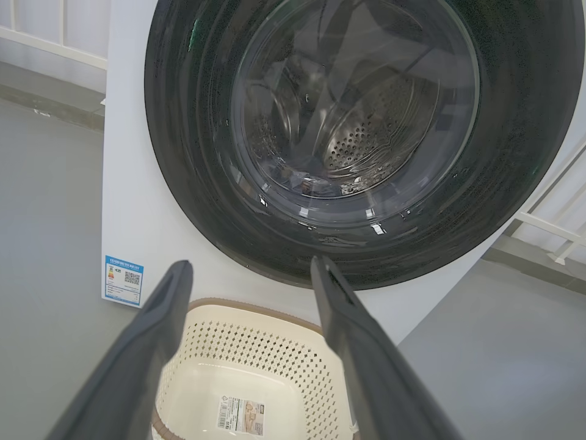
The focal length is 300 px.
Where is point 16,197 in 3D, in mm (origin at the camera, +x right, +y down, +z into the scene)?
(-665, -53, 636)

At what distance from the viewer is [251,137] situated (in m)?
0.388

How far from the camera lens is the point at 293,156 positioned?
16.45 inches

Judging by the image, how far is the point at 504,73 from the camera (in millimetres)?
315

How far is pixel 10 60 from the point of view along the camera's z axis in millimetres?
908

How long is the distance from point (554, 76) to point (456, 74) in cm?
8.6

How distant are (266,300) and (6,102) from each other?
1186 mm

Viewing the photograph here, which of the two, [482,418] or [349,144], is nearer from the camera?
[349,144]

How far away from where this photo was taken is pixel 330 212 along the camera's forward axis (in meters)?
0.453

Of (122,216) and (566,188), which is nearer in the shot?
(122,216)

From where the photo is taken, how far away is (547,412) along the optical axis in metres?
0.743

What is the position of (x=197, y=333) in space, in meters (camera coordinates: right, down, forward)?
(-0.162, 0.191, 0.492)

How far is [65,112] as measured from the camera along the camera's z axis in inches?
35.44

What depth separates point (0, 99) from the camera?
2.964ft

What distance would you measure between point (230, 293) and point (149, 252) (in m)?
0.151

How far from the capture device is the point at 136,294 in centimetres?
50.9

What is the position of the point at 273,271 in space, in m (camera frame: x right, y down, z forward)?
(-0.031, 0.074, 0.439)

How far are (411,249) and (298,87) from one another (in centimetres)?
25.7

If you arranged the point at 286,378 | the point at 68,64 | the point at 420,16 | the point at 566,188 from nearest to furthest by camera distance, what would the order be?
the point at 420,16 < the point at 286,378 < the point at 68,64 < the point at 566,188

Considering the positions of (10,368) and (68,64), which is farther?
(68,64)

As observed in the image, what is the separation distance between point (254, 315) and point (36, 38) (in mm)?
1120

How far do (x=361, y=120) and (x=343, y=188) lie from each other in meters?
0.098

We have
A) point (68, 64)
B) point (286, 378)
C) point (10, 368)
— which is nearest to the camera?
point (10, 368)
